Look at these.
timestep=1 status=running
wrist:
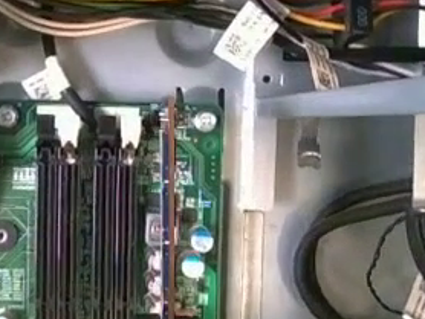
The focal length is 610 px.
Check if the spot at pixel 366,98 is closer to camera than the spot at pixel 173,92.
yep
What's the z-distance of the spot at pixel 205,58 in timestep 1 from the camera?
23.4 cm
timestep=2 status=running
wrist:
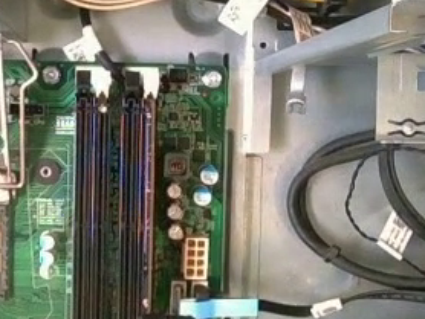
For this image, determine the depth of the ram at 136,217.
26.6 cm
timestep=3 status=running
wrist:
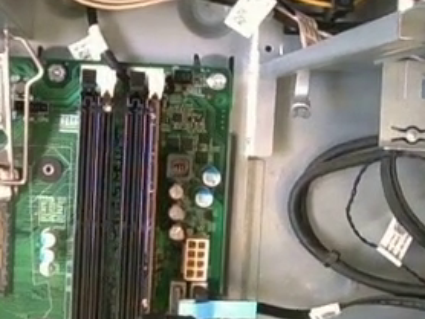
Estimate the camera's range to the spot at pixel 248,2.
24.9 cm
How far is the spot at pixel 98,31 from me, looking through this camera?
26.3 cm
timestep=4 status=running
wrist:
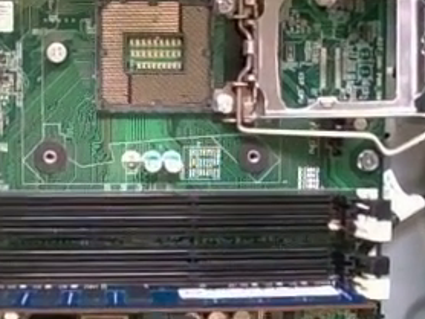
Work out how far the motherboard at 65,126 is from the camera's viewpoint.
21.5 cm
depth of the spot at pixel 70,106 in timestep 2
26.4 cm
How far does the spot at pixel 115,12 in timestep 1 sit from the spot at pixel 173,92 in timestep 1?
3.8 cm
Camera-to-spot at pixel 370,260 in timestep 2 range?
30.2 cm
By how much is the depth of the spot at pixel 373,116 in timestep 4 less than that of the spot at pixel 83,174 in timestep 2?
5.0 cm
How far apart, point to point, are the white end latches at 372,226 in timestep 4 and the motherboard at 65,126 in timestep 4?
11.4 cm
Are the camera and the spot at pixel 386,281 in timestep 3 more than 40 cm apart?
nope
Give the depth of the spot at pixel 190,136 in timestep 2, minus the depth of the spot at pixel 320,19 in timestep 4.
4.6 cm
